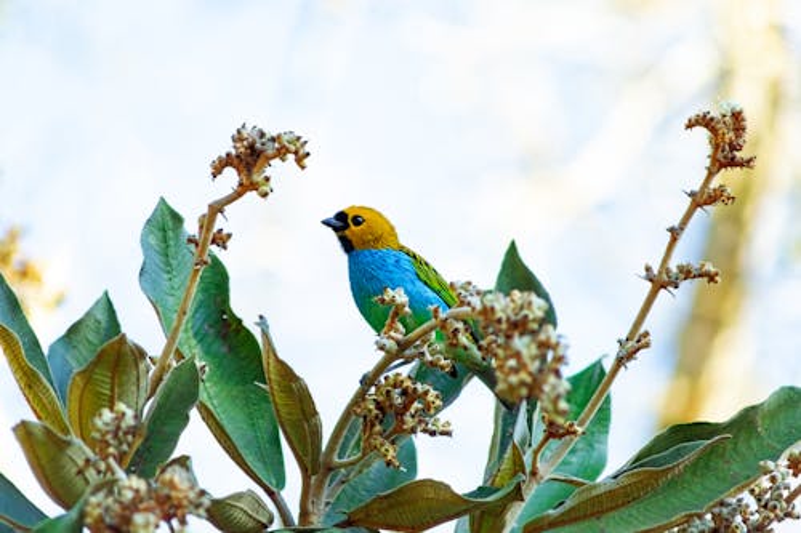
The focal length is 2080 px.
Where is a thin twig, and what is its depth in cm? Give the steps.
Location: (619, 364)
Edge pixels: (510, 530), (718, 146)
Span in pixels = √((718 − 510)² + (530 − 146)²) = 437 px
Physical span ≈ 22.3 cm
Distance = focal length × physical span ÷ span in pixels = 2080 × 22.3 ÷ 437 = 106.1 cm
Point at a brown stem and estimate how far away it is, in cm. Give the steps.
Location: (346, 416)
Edge pixels: (298, 520), (454, 308)
Span in pixels = √((454 − 298)² + (520 − 308)²) = 263 px
Physical span ≈ 14.0 cm
Distance = focal length × physical span ÷ span in pixels = 2080 × 14.0 ÷ 263 = 110.7 cm
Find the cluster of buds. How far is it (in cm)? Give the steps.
Location: (521, 346)
Edge pixels: (468, 284), (563, 418)
Span in pixels = √((563 − 468)² + (418 − 284)²) = 164 px
Physical span ≈ 6.9 cm
Distance = focal length × physical span ÷ span in pixels = 2080 × 6.9 ÷ 164 = 87.5 cm
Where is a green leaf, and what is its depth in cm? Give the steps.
Location: (213, 348)
Edge pixels: (156, 207), (277, 488)
Span in pixels = √((277 − 156)² + (488 − 207)²) = 306 px
Physical span ≈ 17.5 cm
Distance = focal length × physical span ÷ span in pixels = 2080 × 17.5 ÷ 306 = 119.0 cm
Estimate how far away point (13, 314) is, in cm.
112.9
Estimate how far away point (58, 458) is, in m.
0.983
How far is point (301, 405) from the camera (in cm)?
110.3
